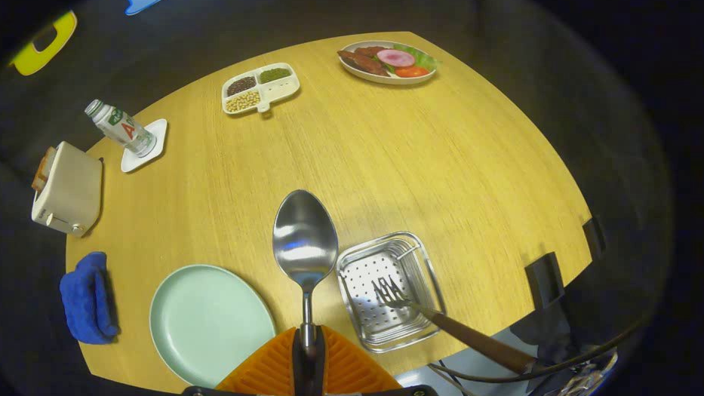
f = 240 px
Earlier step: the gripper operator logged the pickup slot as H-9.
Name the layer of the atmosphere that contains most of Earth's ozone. The stratosphere
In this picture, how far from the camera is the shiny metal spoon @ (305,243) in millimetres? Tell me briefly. Estimated at 135mm.
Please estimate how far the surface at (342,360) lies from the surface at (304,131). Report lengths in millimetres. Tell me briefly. Roughly 353mm in a straight line.
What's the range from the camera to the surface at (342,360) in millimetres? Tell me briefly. Depth: 88mm.
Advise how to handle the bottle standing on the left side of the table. Grip it gently around the middle and keep it upright so it doesn't tip or spill.
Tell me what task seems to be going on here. Moving a spoon, perhaps sorting utensils
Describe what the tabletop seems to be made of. It seems to be made of light wood or a wood-look laminate.
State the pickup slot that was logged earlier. Slot H-9
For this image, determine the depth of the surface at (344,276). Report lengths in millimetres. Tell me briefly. It's 269mm away.
